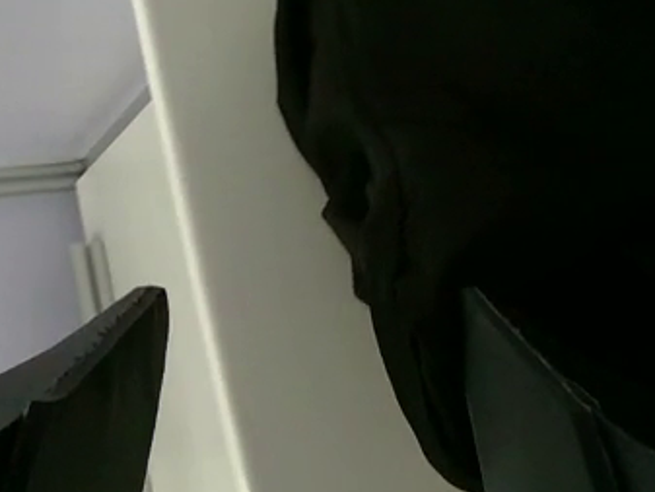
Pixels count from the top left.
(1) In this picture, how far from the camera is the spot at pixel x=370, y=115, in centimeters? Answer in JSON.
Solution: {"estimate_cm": 26.8}
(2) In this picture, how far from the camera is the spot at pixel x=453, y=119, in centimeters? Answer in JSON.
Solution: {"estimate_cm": 23.9}
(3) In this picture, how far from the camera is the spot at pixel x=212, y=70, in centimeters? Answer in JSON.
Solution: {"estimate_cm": 33.2}
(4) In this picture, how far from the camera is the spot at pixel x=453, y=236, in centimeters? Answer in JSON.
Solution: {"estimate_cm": 23.6}
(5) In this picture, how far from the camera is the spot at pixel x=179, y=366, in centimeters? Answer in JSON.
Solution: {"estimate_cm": 76.4}
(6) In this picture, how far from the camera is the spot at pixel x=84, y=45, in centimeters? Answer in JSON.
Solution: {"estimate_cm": 65.0}
